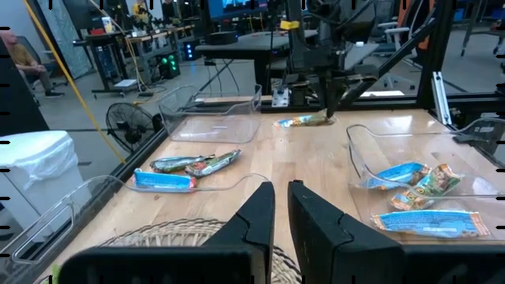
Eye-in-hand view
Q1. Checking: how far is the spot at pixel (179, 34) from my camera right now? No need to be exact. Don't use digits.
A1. Sixteen feet

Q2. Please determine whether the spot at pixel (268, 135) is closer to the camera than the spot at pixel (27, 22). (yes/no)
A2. Yes

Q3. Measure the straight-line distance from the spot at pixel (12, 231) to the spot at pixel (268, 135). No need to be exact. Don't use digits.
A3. Six feet

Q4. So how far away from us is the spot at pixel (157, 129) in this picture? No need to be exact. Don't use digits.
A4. Three feet

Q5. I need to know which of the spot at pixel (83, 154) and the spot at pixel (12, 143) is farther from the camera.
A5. The spot at pixel (83, 154)

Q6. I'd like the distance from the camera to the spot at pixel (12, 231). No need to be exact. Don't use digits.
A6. Five feet

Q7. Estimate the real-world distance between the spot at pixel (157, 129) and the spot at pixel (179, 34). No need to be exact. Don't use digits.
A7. Fifteen feet

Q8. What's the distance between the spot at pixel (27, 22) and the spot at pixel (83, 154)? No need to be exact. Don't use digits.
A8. Nine feet

